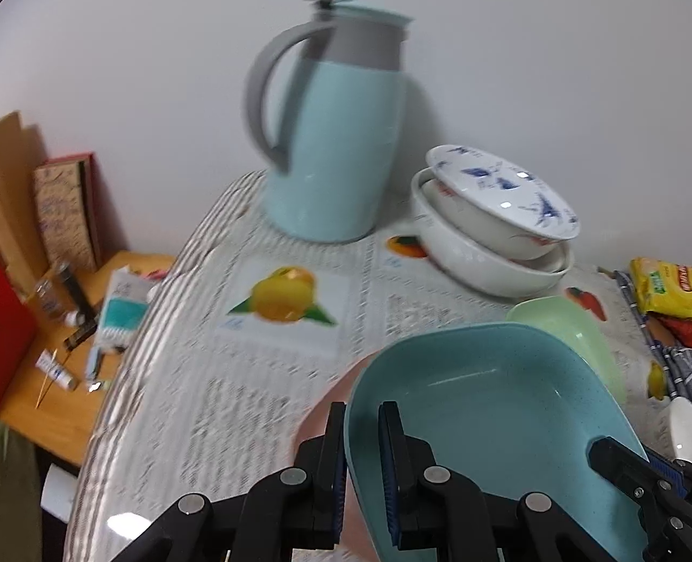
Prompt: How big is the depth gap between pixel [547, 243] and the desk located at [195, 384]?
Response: 6cm

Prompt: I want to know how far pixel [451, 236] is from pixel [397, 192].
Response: 19cm

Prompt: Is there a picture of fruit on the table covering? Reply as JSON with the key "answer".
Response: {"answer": "yes"}

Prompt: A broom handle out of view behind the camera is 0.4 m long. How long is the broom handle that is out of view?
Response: The broom handle is 0.4 m long.

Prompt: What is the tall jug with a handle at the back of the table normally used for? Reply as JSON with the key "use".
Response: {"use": "holding and pouring drinks"}

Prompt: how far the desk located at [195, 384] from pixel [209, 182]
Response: 34cm

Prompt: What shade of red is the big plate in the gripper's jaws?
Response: It's teal, not red.

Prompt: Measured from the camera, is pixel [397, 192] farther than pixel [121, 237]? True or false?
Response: false

